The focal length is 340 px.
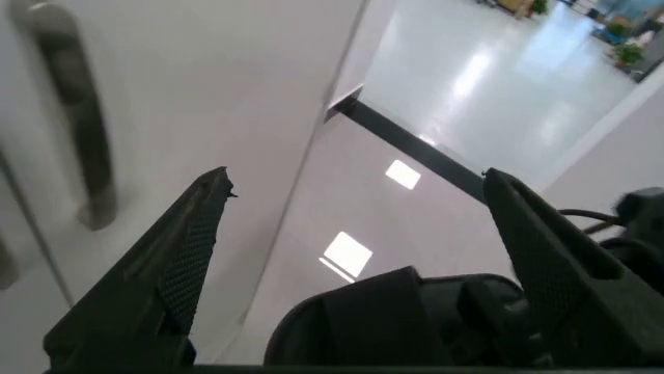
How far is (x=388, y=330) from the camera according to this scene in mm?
239

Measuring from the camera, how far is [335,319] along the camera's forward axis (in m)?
0.255

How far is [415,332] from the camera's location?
9.23 inches

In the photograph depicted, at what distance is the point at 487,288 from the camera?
0.854 ft

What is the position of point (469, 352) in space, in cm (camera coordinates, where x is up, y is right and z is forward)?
(-11.4, 9.8, 24.0)

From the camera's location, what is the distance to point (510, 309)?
243mm

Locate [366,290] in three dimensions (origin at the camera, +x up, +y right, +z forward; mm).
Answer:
(-77, 27, 264)

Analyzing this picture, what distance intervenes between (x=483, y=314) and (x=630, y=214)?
4.40 inches

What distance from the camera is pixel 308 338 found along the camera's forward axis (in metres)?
0.261

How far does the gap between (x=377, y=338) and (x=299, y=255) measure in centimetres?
82.2

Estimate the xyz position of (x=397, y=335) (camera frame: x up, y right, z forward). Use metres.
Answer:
(-0.100, 0.046, 0.236)

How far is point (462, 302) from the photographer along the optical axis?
27.5cm

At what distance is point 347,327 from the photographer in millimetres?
249

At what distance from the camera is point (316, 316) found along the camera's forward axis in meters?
0.269
